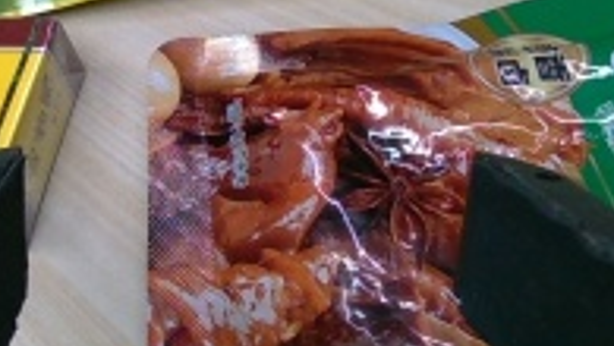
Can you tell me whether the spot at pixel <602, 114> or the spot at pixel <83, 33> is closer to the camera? Measured from the camera, the closer of the spot at pixel <602, 114> and the spot at pixel <83, 33> is the spot at pixel <602, 114>.
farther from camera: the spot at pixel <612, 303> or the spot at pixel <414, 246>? Depth comparison of the spot at pixel <612, 303> and the spot at pixel <414, 246>: the farther is the spot at pixel <414, 246>.
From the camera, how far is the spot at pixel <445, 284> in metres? The photo places the spot at pixel <445, 284> at a depth of 0.145 meters.
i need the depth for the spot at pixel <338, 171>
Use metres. The depth of the spot at pixel <338, 171> is 0.159 meters.
